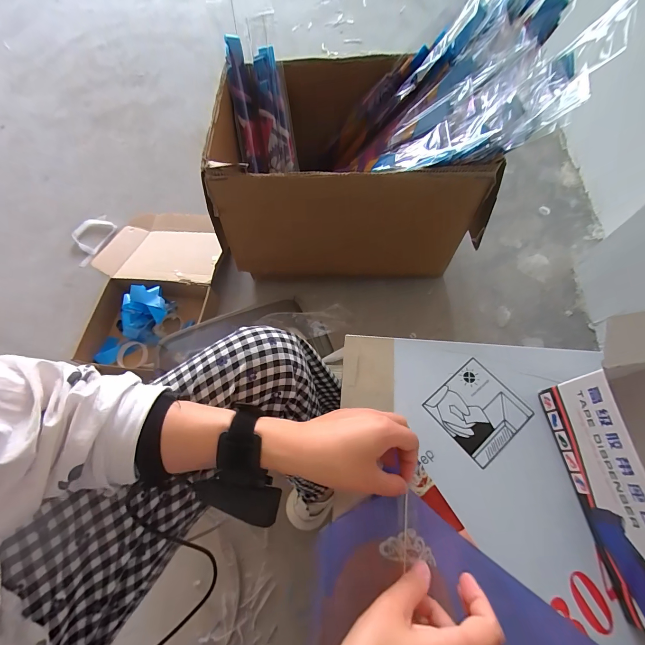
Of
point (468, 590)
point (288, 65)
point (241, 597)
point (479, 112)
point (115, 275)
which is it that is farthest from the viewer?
point (115, 275)

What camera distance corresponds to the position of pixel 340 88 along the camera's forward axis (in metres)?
0.824

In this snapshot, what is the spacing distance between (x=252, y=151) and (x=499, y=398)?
2.890 ft

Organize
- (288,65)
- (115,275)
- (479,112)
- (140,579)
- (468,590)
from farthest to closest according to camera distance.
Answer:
1. (115,275)
2. (288,65)
3. (479,112)
4. (140,579)
5. (468,590)

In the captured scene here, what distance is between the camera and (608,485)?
280mm

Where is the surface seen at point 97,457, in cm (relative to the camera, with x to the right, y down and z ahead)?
(-17.8, 10.7, 24.8)

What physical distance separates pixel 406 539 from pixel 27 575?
325mm

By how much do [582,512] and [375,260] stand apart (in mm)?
662

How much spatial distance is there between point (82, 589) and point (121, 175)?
166.5cm

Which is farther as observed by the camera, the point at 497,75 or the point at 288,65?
the point at 288,65

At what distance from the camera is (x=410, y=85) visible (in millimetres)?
729

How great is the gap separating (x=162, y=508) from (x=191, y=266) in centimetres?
80.4

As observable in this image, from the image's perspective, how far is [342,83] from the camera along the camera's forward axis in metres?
0.809

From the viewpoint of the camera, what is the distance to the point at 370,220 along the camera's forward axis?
2.422ft

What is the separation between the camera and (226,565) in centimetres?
69.0

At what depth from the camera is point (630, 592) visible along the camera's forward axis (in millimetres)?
278

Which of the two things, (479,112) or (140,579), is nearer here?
(140,579)

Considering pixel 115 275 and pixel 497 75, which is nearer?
pixel 497 75

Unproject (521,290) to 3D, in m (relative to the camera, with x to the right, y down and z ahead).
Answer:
(0.595, -0.097, 0.935)

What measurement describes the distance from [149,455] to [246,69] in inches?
37.11

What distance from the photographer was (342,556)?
0.303 m

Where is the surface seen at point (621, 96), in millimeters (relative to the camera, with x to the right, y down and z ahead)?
(1014, -768, 1062)

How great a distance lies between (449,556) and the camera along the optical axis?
0.305 meters
